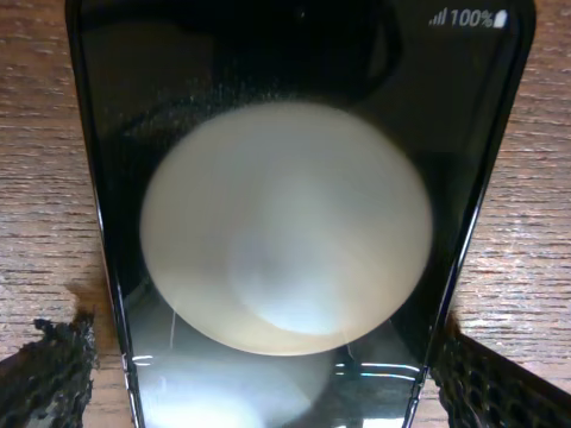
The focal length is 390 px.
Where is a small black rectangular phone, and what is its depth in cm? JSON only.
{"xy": [411, 63], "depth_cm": 6.5}
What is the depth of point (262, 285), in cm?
8.1
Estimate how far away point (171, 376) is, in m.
0.095
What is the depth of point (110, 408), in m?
0.108
